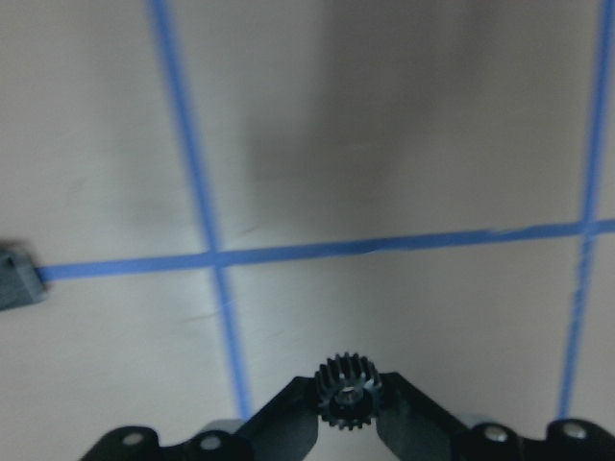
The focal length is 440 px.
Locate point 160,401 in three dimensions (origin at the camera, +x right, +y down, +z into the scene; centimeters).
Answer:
(-10.6, 12.1, 31.1)

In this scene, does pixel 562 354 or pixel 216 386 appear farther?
pixel 562 354

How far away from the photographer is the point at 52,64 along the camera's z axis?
229 millimetres

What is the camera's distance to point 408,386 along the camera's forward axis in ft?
0.45

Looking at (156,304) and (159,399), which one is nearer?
(156,304)

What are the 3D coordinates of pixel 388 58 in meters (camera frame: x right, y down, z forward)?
(0.042, -0.095, 0.245)

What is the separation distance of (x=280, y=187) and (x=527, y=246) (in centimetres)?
17.0

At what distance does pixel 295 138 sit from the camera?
256mm

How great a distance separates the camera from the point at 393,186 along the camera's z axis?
10.73 inches

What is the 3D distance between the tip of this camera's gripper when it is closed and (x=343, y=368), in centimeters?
2.4

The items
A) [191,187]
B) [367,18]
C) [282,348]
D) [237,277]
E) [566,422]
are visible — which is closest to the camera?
[566,422]

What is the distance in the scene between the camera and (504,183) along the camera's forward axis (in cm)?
28.0

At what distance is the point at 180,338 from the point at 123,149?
0.13 m

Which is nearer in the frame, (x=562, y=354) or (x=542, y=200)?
(x=542, y=200)

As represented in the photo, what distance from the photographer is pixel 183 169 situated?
25.5 centimetres

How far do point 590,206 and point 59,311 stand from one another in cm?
34.9

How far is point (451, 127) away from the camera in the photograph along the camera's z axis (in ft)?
0.86

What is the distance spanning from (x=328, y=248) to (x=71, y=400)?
20.5cm

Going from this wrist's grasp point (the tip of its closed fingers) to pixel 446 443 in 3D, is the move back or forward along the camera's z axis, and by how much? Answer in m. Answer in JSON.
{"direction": "back", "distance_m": 0.055}

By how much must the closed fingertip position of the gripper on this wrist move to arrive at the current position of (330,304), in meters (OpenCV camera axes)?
(0.000, -0.008, 0.137)

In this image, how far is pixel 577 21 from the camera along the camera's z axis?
0.816ft

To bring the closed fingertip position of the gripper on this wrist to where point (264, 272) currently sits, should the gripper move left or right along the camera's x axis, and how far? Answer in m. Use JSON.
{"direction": "left", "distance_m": 0.042}

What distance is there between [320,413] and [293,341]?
0.549 ft

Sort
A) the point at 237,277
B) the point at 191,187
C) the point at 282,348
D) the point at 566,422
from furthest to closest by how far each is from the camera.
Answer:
the point at 282,348
the point at 237,277
the point at 191,187
the point at 566,422

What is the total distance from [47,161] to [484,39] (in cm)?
25.2

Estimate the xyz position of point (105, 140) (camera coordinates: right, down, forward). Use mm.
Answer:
(-114, -49, 245)

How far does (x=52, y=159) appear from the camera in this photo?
245 millimetres
